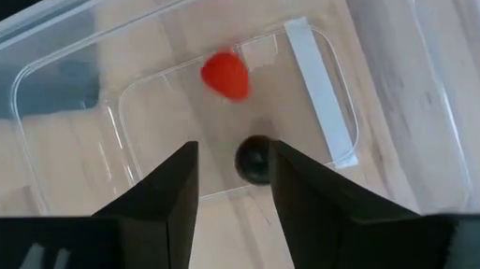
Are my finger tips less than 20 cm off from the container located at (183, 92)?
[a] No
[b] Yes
[b] Yes
